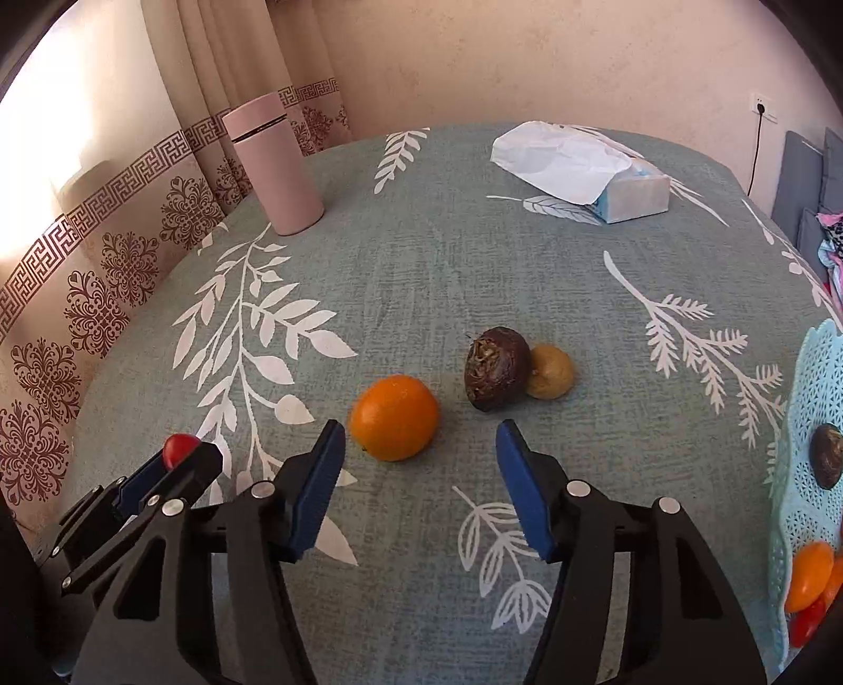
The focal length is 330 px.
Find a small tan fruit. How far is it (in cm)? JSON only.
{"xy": [551, 372], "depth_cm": 14.1}
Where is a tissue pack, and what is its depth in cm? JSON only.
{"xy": [585, 169], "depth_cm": 21.1}
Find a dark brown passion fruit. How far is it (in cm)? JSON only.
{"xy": [497, 374], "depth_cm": 13.9}
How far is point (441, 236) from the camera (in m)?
0.255
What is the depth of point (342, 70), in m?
0.720
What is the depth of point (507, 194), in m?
0.285
